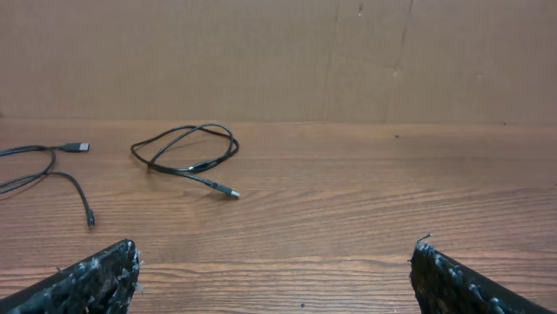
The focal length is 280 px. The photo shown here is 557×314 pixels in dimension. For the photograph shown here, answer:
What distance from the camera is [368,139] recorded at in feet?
1.870

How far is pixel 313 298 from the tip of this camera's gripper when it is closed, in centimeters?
19.8

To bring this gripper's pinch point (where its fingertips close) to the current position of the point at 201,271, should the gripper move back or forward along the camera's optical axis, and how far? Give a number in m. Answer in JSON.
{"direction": "forward", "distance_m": 0.188}

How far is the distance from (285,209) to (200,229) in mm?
109

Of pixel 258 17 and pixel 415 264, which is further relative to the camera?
pixel 258 17

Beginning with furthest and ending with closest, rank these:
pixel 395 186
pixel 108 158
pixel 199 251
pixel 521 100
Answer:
pixel 521 100 → pixel 108 158 → pixel 395 186 → pixel 199 251

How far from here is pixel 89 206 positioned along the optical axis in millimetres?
357

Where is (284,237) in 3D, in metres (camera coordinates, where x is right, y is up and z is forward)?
(0.005, -0.093, 0.328)

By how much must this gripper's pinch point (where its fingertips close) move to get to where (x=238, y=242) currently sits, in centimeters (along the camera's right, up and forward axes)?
(-4.5, -6.2, 22.3)

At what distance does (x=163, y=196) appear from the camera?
0.383m

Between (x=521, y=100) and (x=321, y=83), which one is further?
(x=521, y=100)

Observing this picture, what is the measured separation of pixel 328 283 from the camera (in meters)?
0.279

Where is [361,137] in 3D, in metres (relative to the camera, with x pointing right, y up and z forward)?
(0.166, 0.041, 0.572)

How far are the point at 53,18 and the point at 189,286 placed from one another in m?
0.543

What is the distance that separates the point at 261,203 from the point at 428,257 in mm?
303

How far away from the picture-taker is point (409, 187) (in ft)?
1.401

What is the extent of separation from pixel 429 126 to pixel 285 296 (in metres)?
0.547

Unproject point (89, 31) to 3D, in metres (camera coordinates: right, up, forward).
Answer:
(-0.351, 0.232, 0.517)

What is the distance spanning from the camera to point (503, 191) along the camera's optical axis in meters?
0.432

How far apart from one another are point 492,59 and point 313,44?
392mm

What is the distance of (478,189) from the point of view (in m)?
0.431

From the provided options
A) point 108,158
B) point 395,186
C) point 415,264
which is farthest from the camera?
point 108,158

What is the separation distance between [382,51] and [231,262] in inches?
19.75

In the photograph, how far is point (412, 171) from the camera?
47.0 centimetres

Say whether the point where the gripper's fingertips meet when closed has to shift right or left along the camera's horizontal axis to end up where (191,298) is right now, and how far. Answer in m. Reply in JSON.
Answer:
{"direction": "left", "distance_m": 0.080}

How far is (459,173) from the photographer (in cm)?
47.2

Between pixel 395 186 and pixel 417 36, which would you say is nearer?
pixel 395 186
